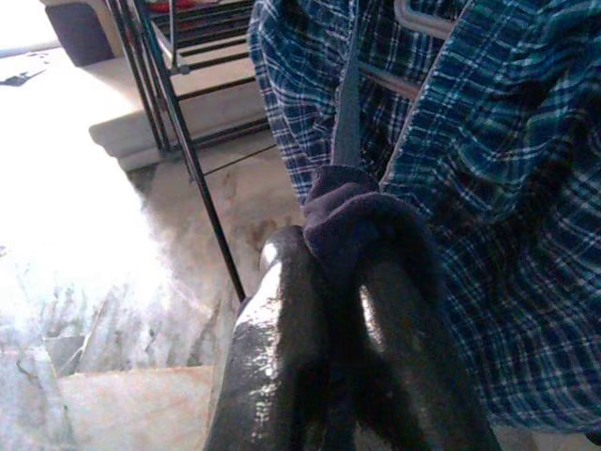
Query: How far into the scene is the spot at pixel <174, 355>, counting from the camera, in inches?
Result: 29.7
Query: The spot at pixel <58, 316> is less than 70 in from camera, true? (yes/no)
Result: yes
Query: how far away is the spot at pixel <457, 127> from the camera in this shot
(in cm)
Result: 14.9
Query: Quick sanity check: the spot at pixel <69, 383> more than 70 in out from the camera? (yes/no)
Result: no
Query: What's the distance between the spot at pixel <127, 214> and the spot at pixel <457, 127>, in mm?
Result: 1051
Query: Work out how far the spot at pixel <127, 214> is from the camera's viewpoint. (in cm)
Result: 104.5
